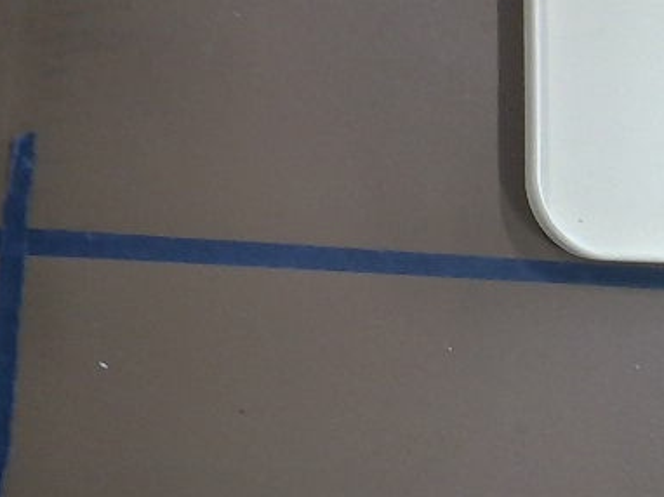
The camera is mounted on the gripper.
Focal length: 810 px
Q: If I'm looking through this camera, how far away is pixel 431,348? A rough figure will do.
A: 325 millimetres.
Q: depth from camera for pixel 421,249
A rough figure will do.
A: 329 millimetres.
Q: Please estimate how far pixel 219,51 lies from pixel 331,16. A rough figure will do.
A: 49 millimetres.
Q: From the camera, how far is pixel 331,16? A rough figure will do.
A: 331 millimetres.
Q: Find the depth of pixel 482,395. A rough figure will do.
A: 329 millimetres.
Q: Please report the distance between the lens and pixel 218,131. A rough figure will do.
A: 311 millimetres.
Q: If you stretched a string from pixel 218,131 straight to pixel 87,294, how long would it be? A rough figure will do.
A: 79 millimetres.
Q: How far back from the lens is pixel 219,51? A rough figure will do.
A: 315 millimetres.
